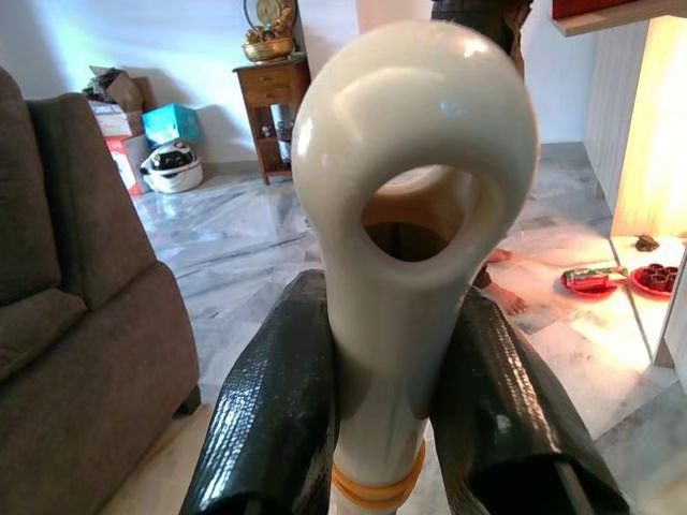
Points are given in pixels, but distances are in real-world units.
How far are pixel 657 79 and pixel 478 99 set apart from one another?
5.472 ft

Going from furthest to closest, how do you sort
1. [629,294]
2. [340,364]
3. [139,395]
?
1. [629,294]
2. [139,395]
3. [340,364]

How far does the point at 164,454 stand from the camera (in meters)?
1.112

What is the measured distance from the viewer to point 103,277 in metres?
0.869

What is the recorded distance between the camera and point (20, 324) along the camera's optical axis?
769mm

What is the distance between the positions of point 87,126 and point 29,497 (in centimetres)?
68.9

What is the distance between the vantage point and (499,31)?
104.2 centimetres

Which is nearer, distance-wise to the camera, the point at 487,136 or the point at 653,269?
the point at 487,136

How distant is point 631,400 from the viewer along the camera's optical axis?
1.020 metres

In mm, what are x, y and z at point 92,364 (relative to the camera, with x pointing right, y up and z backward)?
(-489, -212, -835)

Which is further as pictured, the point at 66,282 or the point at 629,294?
the point at 629,294

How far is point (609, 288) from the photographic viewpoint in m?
1.358

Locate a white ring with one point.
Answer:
(413, 215)

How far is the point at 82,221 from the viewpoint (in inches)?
33.14

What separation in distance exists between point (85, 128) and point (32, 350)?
16.83 inches

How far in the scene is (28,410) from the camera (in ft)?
2.513

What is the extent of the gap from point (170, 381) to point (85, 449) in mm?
233

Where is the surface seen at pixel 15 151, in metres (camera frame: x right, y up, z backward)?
(-0.584, 0.182, -0.765)
